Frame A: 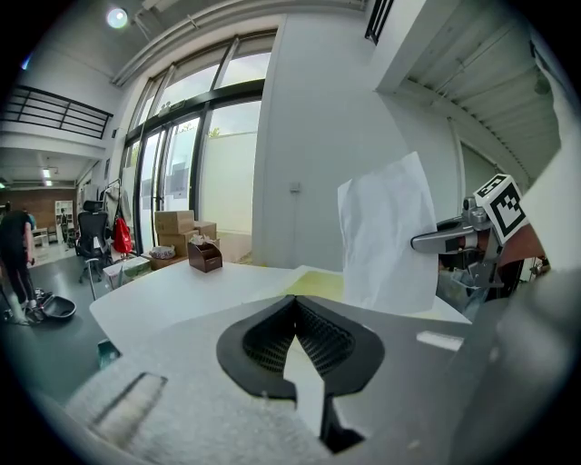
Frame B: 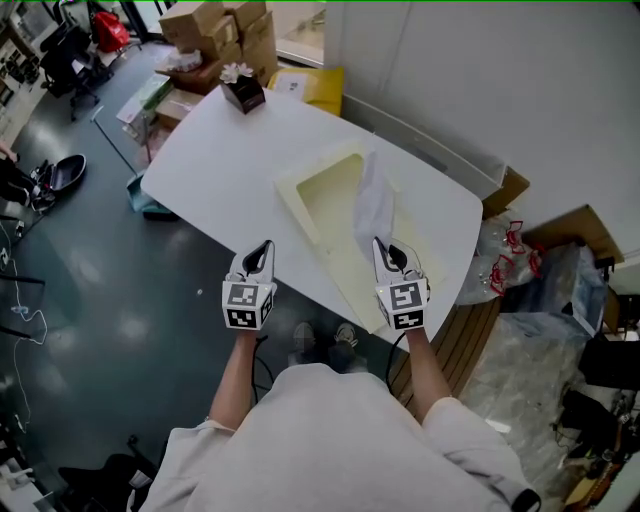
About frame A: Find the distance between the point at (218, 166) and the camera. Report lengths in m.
Around 1.53 m.

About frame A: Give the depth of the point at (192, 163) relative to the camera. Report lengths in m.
Around 1.51 m.

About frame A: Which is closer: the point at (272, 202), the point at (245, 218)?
The point at (272, 202).

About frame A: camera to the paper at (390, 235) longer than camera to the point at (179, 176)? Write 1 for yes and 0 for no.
0

